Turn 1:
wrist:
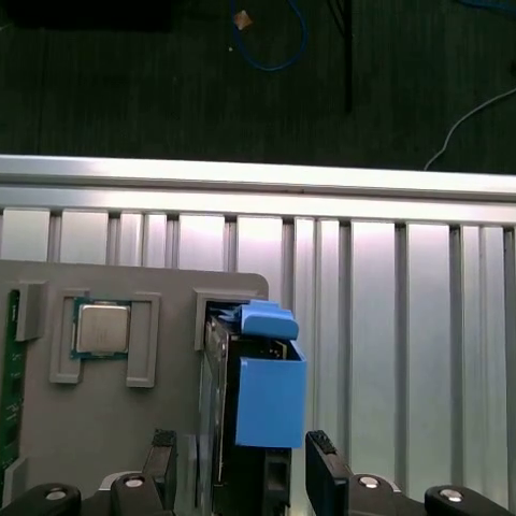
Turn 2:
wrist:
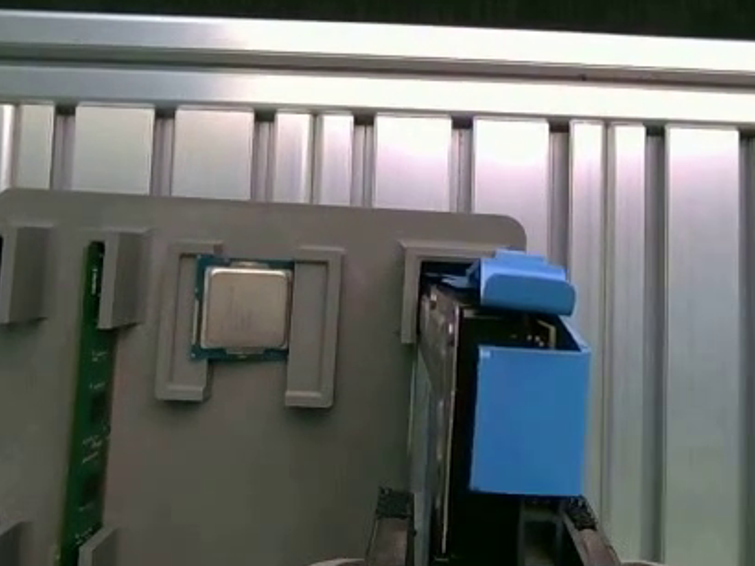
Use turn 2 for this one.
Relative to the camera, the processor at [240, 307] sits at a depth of 10.4 inches.
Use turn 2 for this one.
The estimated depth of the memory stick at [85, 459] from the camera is 9.9 inches.
